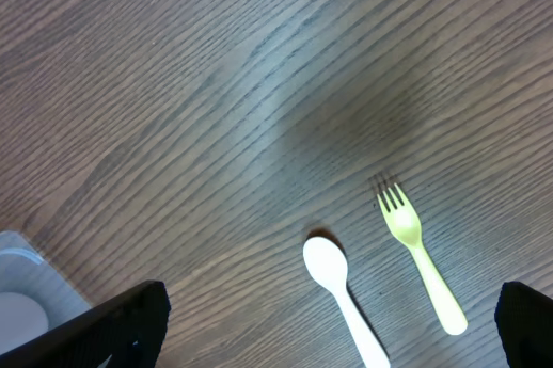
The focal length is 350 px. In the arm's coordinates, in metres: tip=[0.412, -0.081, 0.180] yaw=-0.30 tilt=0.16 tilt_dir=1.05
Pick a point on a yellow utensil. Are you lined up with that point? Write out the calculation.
Yellow utensil: pixel (401, 219)
Spot straight below the gripper: (320, 155)
Gap right in the image ≈ 0.066 m
Gap up in the image ≈ -0.052 m
Image right, in the arm's axes = (cos(yaw), sin(yaw)) = (cos(-0.30), sin(-0.30)) = (0.955, -0.296)
Image up, in the arm's axes = (-sin(yaw), cos(yaw)) = (0.296, 0.955)
Move = gap right × image right + gap up × image up = 0.066 × (0.955, -0.296) + (-0.052) × (0.296, 0.955) = (0.048, -0.069) m
New position = tip + move = (0.412, -0.081) + (0.048, -0.069) = (0.460, -0.150) m
Length of the move = √(0.048² + (-0.069)²) = 0.084 m
Lined up (within 0.02 m)? 0.084 ≥ 0.02, so no
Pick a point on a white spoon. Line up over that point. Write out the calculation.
White spoon: pixel (324, 256)
Spot straight below the gripper: (320, 155)
Gap right in the image ≈ 0.003 m
Gap up in the image ≈ -0.086 m
Image right, in the arm's axes = (cos(yaw), sin(yaw)) = (cos(-0.30), sin(-0.30)) = (0.955, -0.296)
Image up, in the arm's axes = (-sin(yaw), cos(yaw)) = (0.296, 0.955)
Move = gap right × image right + gap up × image up = 0.003 × (0.955, -0.296) + (-0.086) × (0.296, 0.955) = (-0.023, -0.083) m
New position = tip + move = (0.412, -0.081) + (-0.023, -0.083) = (0.389, -0.164) m
Length of the move = √((-0.023)² + (-0.083)²) = 0.086 m
Lined up before the move (within 0.02 m)? 0.086 ≥ 0.02, so no
